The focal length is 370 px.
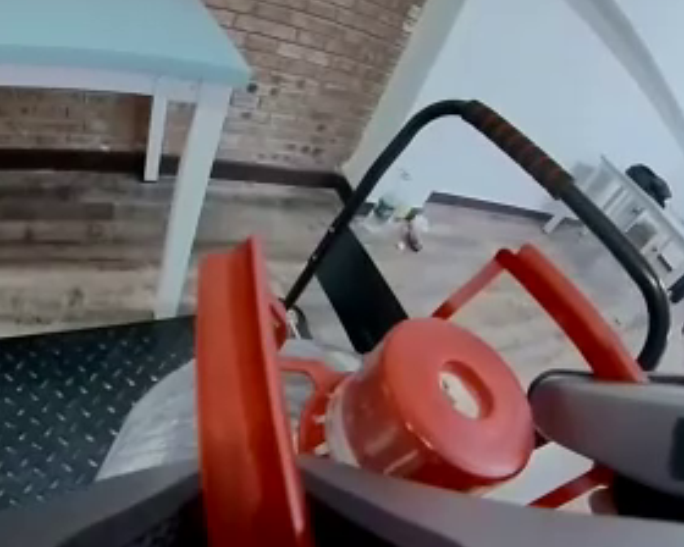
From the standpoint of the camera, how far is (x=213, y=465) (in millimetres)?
68

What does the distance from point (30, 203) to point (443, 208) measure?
84.86 inches

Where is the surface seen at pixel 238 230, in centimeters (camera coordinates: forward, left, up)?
(135.3, 39.0, 16.5)

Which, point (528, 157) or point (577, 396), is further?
point (528, 157)

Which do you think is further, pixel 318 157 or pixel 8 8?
pixel 318 157

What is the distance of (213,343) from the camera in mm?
83

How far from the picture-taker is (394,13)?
1295mm

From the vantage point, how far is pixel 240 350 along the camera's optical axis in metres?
0.08

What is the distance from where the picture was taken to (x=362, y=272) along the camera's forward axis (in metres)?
0.68

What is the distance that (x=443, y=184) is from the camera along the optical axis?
220.2 cm

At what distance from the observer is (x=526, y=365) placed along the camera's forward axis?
1.64 meters

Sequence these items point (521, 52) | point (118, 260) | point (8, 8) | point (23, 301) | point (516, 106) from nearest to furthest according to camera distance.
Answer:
point (8, 8) < point (23, 301) < point (118, 260) < point (521, 52) < point (516, 106)

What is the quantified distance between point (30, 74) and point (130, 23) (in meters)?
0.21

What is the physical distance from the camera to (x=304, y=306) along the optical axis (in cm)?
125.0

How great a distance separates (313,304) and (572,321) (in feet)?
3.79

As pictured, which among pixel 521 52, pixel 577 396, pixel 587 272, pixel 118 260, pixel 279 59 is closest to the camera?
pixel 577 396

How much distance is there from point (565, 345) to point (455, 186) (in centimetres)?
109.0

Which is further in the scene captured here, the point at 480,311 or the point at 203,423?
the point at 480,311

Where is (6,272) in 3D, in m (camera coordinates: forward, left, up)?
(0.775, 0.953, 0.003)

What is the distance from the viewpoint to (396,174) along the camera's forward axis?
5.345 feet

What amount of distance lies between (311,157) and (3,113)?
1.29 metres

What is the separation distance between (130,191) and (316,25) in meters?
0.94

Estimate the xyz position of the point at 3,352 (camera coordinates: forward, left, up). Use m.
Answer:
(0.528, 0.665, -0.168)
